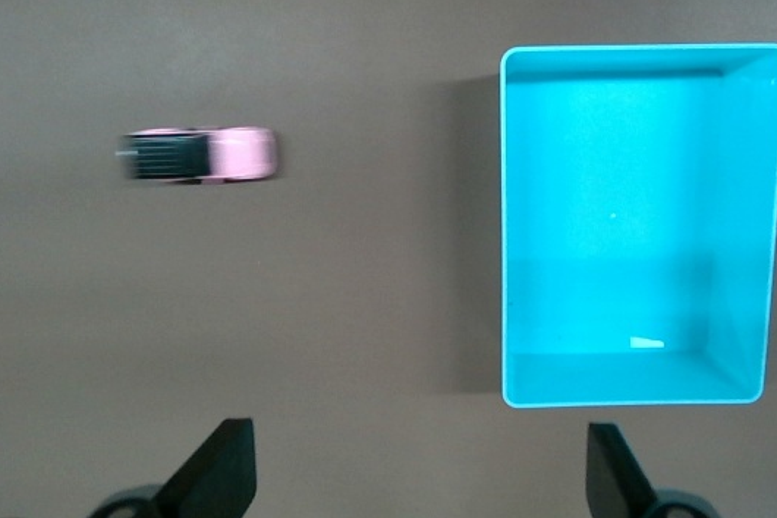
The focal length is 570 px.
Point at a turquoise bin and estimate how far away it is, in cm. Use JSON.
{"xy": [644, 148], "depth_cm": 57.1}
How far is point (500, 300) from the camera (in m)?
0.60
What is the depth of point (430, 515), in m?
0.64
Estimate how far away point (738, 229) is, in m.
0.54
